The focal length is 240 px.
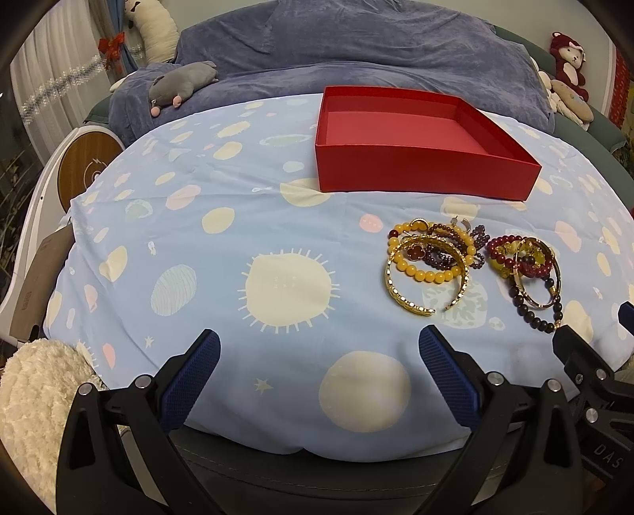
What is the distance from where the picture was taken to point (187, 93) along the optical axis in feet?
2.664

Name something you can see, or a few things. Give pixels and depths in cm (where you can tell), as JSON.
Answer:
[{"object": "grey plush toy", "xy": [182, 85], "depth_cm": 78.5}, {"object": "blue blanket", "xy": [356, 43]}, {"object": "gold bangle", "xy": [534, 303]}, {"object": "empty red box", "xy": [419, 164], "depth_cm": 18.7}, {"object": "gold cuff", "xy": [412, 295], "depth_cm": 15.1}]

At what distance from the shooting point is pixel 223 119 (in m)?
0.410

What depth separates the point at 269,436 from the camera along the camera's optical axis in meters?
0.105

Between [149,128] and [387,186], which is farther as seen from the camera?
[149,128]

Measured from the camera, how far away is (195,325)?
15.0 cm

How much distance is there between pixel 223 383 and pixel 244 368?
17mm

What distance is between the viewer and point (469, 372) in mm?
68

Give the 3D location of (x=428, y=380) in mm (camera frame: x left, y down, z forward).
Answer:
(-63, 70, 115)

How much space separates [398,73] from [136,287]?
1.099m

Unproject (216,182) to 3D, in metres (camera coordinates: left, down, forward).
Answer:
(0.117, -0.086, 0.255)

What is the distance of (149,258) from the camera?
0.633 feet

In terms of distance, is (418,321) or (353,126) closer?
(418,321)

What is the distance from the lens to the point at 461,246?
160 mm

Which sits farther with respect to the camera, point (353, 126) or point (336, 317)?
point (353, 126)

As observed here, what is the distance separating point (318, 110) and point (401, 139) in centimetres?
17.9

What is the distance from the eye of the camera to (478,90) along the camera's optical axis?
0.703 meters

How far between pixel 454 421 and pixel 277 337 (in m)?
0.118
